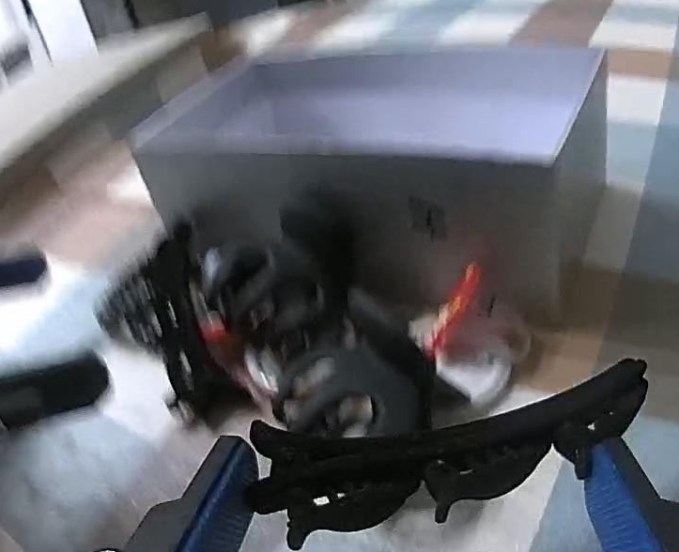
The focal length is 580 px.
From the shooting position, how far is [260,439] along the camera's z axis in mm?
114

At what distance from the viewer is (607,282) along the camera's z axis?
0.638 feet

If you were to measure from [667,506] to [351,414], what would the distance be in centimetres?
9.2

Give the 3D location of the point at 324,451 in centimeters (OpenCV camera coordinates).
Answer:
(-0.4, 3.5, 11.4)

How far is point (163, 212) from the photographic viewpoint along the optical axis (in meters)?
0.269

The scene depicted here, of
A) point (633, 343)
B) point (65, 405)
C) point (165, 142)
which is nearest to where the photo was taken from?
point (65, 405)

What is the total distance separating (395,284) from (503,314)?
4.2 cm

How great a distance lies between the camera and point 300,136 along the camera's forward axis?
1.037ft

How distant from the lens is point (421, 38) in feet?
1.487

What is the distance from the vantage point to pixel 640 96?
11.73 inches

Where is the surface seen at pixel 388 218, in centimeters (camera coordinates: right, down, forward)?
(1.6, -1.9, 18.8)

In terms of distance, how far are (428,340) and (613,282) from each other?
0.237 ft

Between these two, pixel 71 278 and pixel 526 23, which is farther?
pixel 526 23

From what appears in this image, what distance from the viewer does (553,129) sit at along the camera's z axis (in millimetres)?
232

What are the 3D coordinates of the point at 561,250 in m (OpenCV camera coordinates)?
(0.070, -0.009, 0.175)

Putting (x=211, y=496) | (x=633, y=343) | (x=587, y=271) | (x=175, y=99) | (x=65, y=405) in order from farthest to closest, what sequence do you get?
1. (x=175, y=99)
2. (x=587, y=271)
3. (x=633, y=343)
4. (x=65, y=405)
5. (x=211, y=496)

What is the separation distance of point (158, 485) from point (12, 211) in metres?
0.292

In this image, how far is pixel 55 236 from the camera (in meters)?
0.347

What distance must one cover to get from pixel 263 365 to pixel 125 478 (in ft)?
0.211

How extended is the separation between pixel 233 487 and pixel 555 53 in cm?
20.1

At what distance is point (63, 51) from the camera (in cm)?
284.5

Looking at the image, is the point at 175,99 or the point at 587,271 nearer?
the point at 587,271

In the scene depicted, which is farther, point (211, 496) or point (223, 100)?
point (223, 100)
